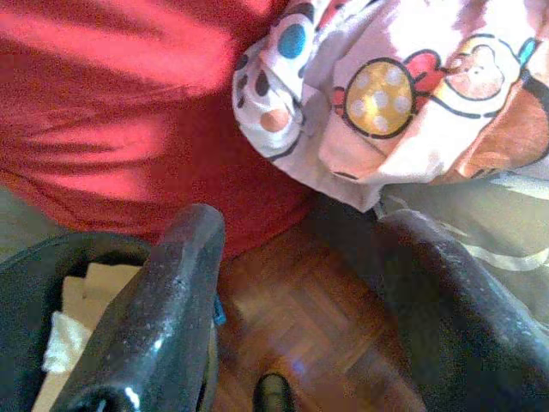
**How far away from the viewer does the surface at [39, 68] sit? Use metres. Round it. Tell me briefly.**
In camera coordinates, the surface at [39, 68] has a depth of 0.20 m.

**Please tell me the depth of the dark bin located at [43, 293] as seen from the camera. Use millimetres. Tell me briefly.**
Along the camera's viewing axis, the dark bin located at [43, 293] is 452 mm out.

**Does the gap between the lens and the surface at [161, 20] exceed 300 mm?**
no

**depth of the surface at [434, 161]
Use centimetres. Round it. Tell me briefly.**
Relative to the camera, the surface at [434, 161] sits at a depth of 28 cm.

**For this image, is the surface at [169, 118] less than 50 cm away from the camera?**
yes

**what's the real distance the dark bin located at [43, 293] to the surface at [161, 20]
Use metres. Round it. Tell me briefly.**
From the dark bin located at [43, 293] to the surface at [161, 20] it is 0.40 m.

